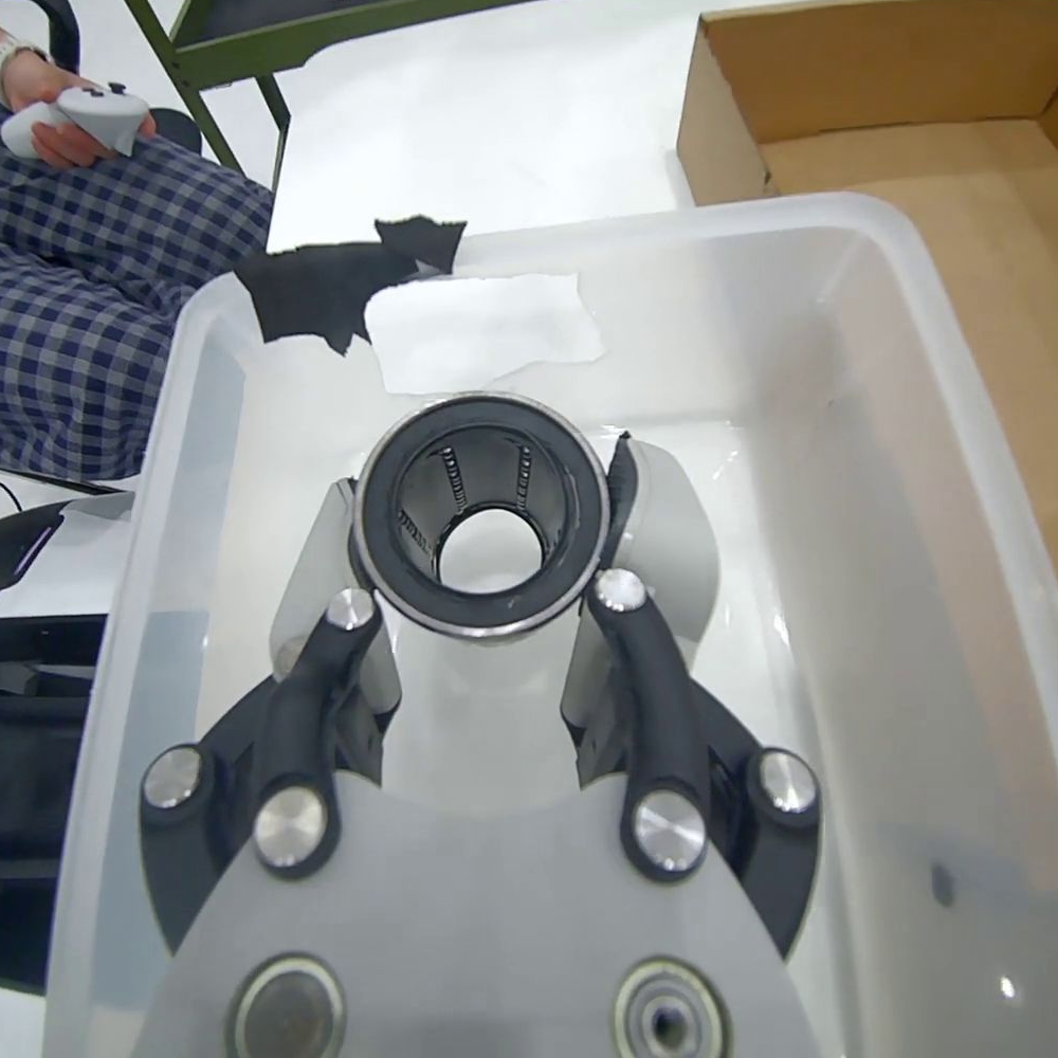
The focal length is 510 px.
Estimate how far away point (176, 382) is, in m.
0.140
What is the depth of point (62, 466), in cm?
40.0
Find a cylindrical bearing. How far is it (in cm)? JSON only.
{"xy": [394, 565], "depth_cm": 9.9}
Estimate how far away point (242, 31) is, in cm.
71.0
